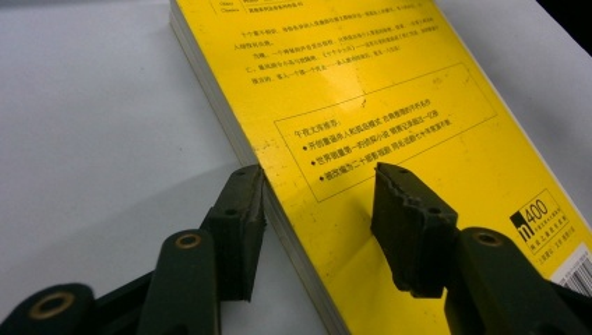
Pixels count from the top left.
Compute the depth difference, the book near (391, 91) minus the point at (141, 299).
~70 mm
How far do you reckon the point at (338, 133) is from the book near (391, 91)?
~43 mm
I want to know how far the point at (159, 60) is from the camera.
~126 mm
